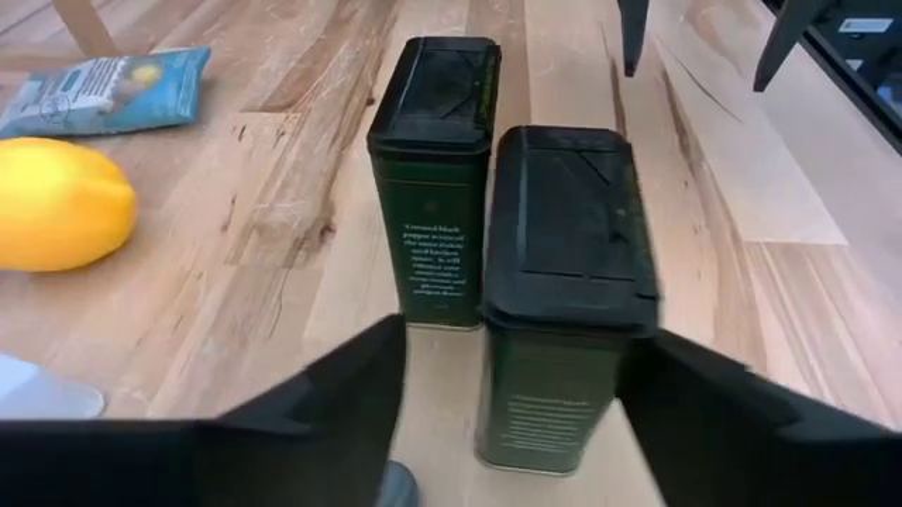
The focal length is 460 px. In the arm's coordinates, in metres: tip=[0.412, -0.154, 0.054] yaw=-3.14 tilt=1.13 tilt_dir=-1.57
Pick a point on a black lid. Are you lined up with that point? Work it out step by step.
Black lid: pixel (568, 265)
Where the gripper would land, going straight down: (497, 338)
Gap right in the image ≈ 0.010 m
Gap up in the image ≈ -0.006 m (as if seen from straight overhead; perspective puts the point's pixel above the landing spot)
Image right, in the arm's axes = (cos(yaw), sin(yaw)) = (cos(-3.14), sin(-3.14)) = (-1.000, -0.002)
Image up, in the arm's axes = (-sin(yaw), cos(yaw)) = (0.002, -1.000)
Move = gap right * image right + gap up * image up = 0.010 * (-1.000, -0.002) + (-0.006) * (0.002, -1.000) = (-0.010, 0.006) m
Goal = tip + move = (0.412, -0.154) + (-0.010, 0.006) = (0.402, -0.148) m
Distance to move = sqrt((-0.010)^2 + 0.006^2) = 0.012 m
Lined up (within 0.02 m)? 0.012 < 0.02, so yes
